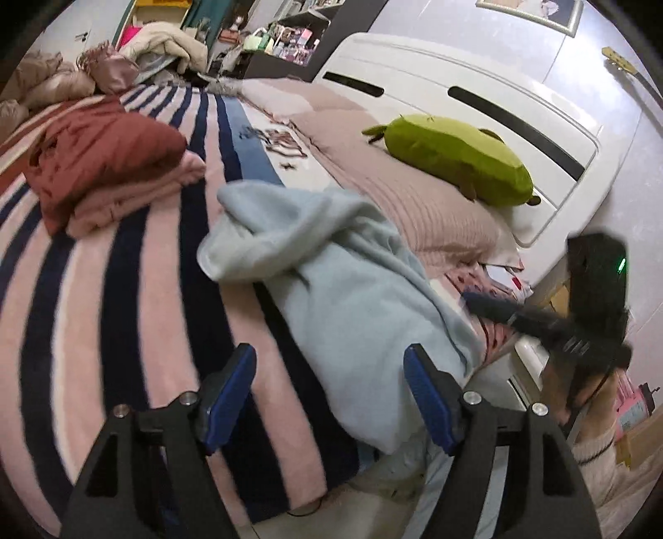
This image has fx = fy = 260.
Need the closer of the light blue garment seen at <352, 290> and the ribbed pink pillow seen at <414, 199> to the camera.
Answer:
That would be the light blue garment.
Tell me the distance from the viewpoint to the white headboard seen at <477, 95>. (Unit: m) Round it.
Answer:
The depth is 0.57 meters.
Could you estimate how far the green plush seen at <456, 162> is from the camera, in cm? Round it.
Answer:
Approximately 43 centimeters.
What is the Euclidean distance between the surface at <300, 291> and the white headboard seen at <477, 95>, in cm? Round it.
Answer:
That's roughly 90 centimeters.
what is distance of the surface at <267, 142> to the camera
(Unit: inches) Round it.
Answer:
Depth: 20 inches.
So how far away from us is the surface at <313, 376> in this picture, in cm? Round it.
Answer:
It's about 17 centimeters away.
